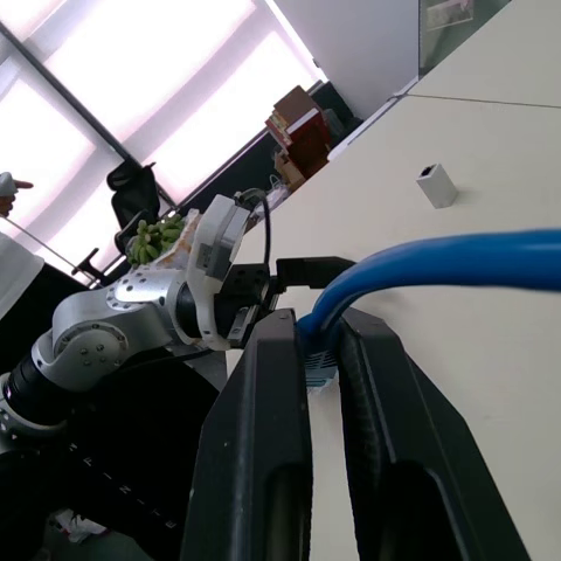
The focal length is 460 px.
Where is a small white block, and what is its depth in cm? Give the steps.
Pixel: (435, 184)
Edges: (425, 194), (449, 178)
Apparent span = √((449 - 425)² + (194 - 178)²) = 29 px
Physical span ≈ 2.6 cm
Distance from the camera = focal length × physical span / apparent span = 460 × 2.6 / 29 = 41.2 cm
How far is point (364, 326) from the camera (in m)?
0.084
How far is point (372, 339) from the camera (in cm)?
7.8
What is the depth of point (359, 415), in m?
0.069
